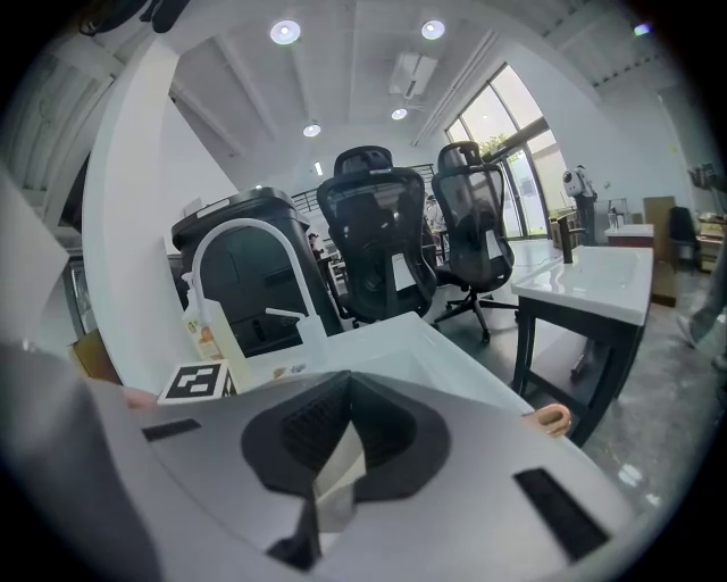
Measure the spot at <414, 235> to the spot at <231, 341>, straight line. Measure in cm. approx 79.8 centimeters
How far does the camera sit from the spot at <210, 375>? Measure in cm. 13.5 centimeters.
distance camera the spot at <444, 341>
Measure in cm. Maybe 29.3 centimeters.
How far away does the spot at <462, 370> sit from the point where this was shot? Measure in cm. The spot at <462, 370> sits about 21.8 centimeters away.
